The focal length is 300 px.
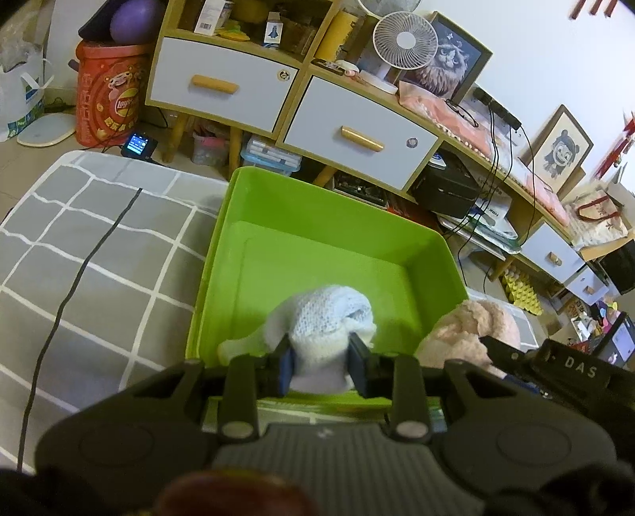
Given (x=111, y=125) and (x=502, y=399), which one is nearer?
(x=502, y=399)

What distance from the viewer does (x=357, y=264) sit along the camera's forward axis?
0.340m

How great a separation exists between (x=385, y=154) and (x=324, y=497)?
0.795 metres

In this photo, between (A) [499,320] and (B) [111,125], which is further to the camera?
(B) [111,125]

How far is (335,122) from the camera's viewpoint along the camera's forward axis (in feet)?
2.203

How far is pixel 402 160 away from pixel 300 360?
0.739 meters

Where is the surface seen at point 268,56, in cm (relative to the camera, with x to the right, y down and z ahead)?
(-13.1, -50.2, 54.2)

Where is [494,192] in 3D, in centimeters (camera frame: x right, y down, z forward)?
(63.5, -30.1, 94.5)

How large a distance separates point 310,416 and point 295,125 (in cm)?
67.7

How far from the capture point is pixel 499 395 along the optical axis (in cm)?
7.2

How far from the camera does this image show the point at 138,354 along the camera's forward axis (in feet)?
0.566

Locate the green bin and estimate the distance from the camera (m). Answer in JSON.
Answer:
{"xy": [333, 214], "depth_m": 0.314}

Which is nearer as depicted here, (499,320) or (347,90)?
(499,320)

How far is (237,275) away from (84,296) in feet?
0.454

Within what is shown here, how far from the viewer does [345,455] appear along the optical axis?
5.2 cm

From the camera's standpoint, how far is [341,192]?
828 mm

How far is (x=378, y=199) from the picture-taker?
0.859 m

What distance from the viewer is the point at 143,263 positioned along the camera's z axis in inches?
8.57
